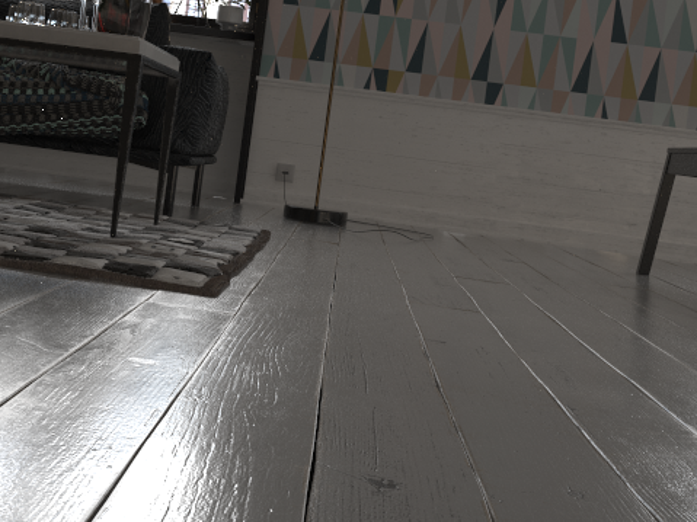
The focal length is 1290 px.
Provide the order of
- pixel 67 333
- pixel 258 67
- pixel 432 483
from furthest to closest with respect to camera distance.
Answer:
pixel 258 67, pixel 67 333, pixel 432 483

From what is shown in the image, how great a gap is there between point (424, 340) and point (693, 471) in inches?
30.6

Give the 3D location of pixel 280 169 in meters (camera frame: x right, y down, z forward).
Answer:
(-0.32, -0.42, 5.97)

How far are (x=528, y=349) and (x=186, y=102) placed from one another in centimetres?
229

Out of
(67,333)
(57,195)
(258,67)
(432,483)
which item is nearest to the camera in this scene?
(432,483)

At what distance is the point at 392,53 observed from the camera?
5946mm

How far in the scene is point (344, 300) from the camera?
264 centimetres

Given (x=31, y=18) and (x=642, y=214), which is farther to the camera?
(x=642, y=214)

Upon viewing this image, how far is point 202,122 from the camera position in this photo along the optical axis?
14.5ft

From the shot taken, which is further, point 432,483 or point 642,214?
point 642,214

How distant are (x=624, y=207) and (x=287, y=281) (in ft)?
11.3

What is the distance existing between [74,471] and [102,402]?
11.1 inches

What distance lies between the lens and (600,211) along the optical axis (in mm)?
6002

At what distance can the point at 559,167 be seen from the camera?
236 inches

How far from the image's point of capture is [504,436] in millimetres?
1527

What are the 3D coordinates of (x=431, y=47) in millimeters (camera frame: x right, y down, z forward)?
(384, -987, 5945)

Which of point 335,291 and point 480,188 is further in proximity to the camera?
point 480,188

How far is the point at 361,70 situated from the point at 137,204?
1.58 meters

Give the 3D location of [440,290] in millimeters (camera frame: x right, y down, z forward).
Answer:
(215, 66, 3129)

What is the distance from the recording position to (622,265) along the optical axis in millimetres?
5110

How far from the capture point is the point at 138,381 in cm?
151

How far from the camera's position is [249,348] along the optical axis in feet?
6.08

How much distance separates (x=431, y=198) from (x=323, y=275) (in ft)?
9.84
